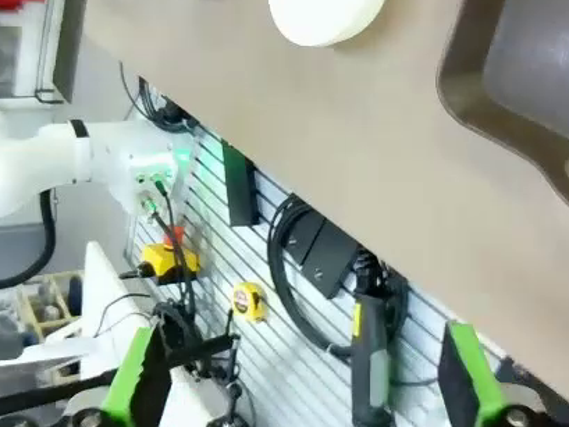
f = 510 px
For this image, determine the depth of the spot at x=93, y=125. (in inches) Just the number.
34.2
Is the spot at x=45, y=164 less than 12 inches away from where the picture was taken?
No.
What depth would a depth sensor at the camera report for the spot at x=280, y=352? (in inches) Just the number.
30.2
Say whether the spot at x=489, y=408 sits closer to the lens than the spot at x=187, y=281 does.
Yes.
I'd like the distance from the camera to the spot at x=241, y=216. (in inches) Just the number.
30.4
